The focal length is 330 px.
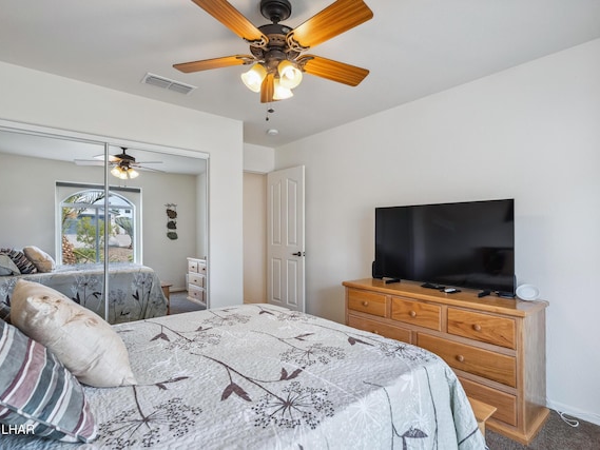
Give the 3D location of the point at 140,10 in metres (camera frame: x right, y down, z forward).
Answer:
(-0.92, -1.24, 1.90)

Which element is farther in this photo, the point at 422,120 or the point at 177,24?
the point at 422,120

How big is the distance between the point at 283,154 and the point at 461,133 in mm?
2553

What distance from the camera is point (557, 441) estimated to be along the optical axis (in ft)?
6.64

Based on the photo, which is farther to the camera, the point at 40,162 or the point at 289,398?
the point at 40,162

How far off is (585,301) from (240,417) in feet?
8.17

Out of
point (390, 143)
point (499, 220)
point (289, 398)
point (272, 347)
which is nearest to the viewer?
point (289, 398)

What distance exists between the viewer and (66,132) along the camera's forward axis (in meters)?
2.78

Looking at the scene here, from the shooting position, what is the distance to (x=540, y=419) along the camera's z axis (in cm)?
220

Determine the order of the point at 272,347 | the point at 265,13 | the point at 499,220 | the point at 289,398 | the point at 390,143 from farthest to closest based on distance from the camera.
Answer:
the point at 390,143 > the point at 499,220 > the point at 265,13 > the point at 272,347 > the point at 289,398

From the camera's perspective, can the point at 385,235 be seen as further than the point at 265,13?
Yes

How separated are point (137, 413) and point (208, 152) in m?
3.01

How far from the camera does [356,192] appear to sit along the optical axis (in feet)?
12.5

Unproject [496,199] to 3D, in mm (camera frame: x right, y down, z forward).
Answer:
(1557, -202, 2648)

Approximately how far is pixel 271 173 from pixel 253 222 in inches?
37.9

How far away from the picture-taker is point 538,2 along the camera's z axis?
1866mm

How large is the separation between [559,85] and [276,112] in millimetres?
2397

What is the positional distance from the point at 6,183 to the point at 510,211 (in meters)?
3.78

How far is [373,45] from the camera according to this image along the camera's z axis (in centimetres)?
227

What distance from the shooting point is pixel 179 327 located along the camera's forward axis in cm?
182

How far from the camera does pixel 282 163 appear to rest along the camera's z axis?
487 cm

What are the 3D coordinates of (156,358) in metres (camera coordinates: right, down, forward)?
(-0.60, 0.56, 1.37)

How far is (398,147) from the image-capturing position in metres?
3.41
